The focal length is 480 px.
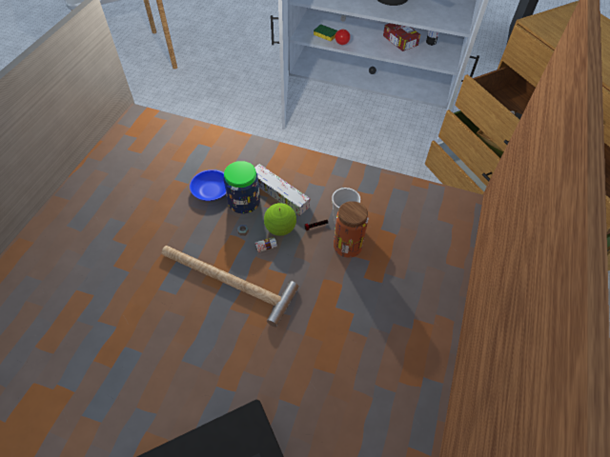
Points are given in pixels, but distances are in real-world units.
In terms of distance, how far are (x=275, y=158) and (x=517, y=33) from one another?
95.9 cm

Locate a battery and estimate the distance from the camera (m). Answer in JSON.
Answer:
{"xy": [265, 245], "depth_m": 1.171}

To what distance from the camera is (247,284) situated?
3.622ft

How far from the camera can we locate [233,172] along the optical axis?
118.1 centimetres

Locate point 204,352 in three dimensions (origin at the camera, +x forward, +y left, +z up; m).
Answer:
(1.032, 0.218, -0.270)

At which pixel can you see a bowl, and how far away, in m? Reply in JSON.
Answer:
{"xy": [208, 185], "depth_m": 1.307}

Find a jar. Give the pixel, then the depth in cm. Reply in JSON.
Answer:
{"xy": [350, 228], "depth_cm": 108.0}

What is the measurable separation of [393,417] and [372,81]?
1990mm

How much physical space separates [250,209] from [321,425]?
1.837 feet

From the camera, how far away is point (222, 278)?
43.94 inches

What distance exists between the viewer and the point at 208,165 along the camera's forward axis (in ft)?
4.45

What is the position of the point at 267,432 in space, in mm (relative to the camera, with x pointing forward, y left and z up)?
(928, 73, -399)

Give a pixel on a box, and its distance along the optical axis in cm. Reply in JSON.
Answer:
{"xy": [282, 190], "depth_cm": 125.6}

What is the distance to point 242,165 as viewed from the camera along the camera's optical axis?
3.926 ft

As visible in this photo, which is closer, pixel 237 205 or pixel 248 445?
pixel 248 445

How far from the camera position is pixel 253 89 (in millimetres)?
2526

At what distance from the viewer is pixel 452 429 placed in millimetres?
879

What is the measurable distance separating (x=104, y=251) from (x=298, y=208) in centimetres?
49.7

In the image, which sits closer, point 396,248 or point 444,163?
point 396,248

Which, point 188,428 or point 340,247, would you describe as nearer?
point 188,428

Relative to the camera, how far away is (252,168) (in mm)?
1191
